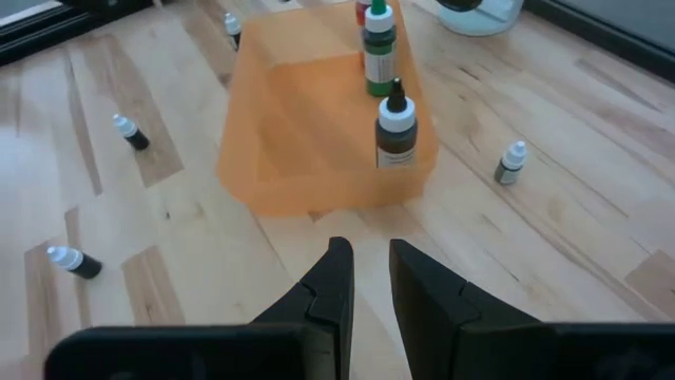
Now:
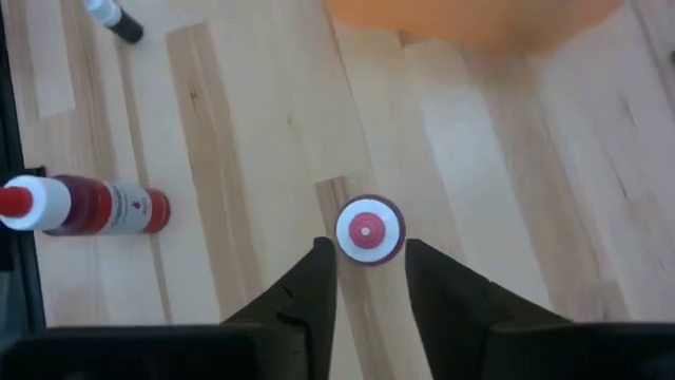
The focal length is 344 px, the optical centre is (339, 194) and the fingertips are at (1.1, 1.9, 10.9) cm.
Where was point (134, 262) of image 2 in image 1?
out of view
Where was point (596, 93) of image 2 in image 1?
[460, 213]
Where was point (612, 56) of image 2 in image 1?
[457, 186]
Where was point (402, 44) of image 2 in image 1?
[313, 220]
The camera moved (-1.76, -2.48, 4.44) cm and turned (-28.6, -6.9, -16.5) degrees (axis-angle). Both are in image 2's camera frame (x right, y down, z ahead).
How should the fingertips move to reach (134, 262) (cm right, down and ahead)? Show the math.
In image 1: out of view, so can't triangulate
Estimated depth: about 26.2 cm
Right of the camera: about -15.8 cm
Down from the camera: about 5.3 cm
Offset = (right, down, depth) - fingertips = (-15.8, 5.3, 26.2) - (1.1, 1.9, 10.9) = (-16.9, 3.4, 15.3) cm
Between the fingers? no
